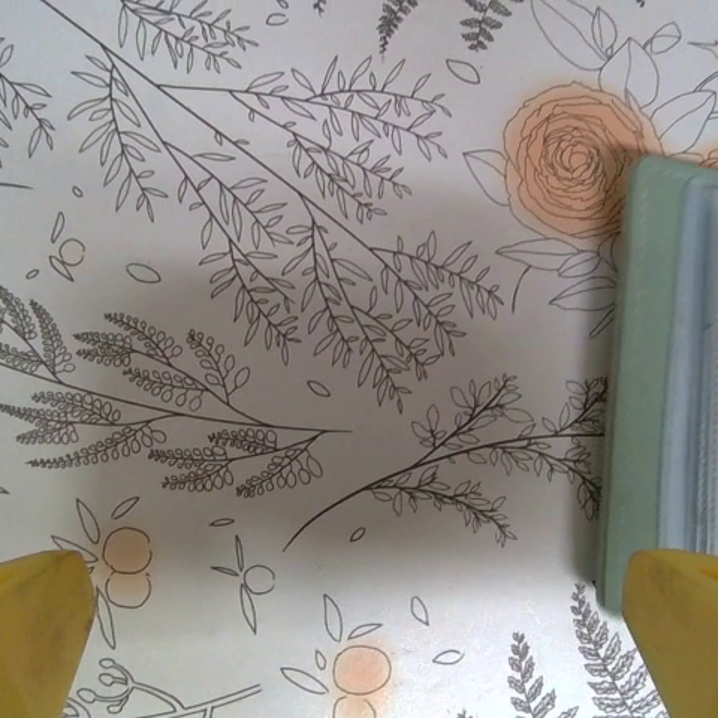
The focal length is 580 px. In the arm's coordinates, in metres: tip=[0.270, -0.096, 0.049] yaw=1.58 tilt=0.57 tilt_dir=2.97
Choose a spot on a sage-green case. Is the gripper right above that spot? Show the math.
Sage-green case: at (651, 512)
Spot straight below the gripper: (360, 530)
Error right in the picture ≈ 0.065 m
Error up in the picture ≈ 0.002 m
Picture right, in the arm's axes = (cos(yaw), sin(yaw)) = (cos(1.58), sin(1.58)) = (-0.009, 1.000)
Picture up, in the arm's axes = (-sin(yaw), cos(yaw)) = (-1.000, -0.009)
Move = error right × picture right + error up × picture up = 0.065 × (-0.009, 1.000) + 0.002 × (-1.000, -0.009) = (-0.003, 0.065) m
Goal = tip + move = (0.270, -0.096) + (-0.003, 0.065) = (0.267, -0.031) m
Length of the move = √((-0.003)² + 0.065²) = 0.065 m
Lined up (within 0.02 m)? 0.065 ≥ 0.02, so no
